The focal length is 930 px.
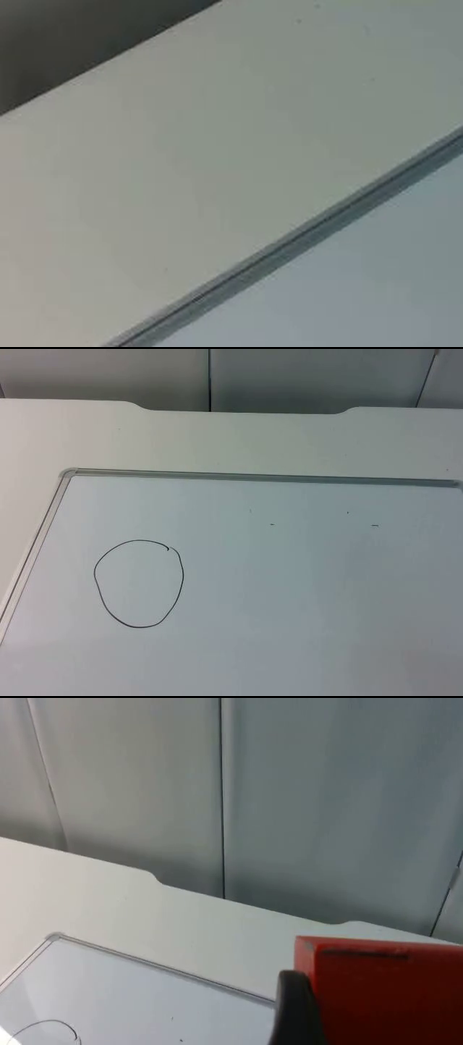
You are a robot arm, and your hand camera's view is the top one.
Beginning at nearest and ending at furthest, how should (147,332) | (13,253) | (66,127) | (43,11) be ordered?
1. (147,332)
2. (13,253)
3. (66,127)
4. (43,11)

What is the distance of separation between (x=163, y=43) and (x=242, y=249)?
7.49 inches

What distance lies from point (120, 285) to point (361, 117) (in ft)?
0.668

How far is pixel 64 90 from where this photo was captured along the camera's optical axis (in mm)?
671

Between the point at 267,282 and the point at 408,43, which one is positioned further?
the point at 408,43

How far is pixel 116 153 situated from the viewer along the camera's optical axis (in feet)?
2.080

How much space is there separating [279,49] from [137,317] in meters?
0.238

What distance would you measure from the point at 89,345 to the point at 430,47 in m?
0.327

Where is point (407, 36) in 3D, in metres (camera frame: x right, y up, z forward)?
(0.129, 0.101, 0.690)

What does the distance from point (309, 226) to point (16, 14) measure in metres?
0.267

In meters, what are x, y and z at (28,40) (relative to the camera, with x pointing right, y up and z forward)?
(-0.148, 0.097, 0.710)

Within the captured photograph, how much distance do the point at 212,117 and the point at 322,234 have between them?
0.124 m

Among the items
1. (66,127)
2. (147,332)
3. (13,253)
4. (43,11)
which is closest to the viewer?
(147,332)

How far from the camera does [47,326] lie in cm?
55.4

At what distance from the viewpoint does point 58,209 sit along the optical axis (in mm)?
608

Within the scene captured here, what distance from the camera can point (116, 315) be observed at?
556mm

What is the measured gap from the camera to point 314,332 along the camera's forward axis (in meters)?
0.537

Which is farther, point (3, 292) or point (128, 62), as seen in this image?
point (128, 62)

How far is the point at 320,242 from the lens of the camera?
57.7cm

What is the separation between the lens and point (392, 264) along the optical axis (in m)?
0.563

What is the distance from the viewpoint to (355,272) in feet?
1.840

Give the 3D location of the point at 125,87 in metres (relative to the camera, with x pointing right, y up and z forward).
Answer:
(-0.074, 0.060, 0.671)

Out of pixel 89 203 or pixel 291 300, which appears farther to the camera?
pixel 89 203
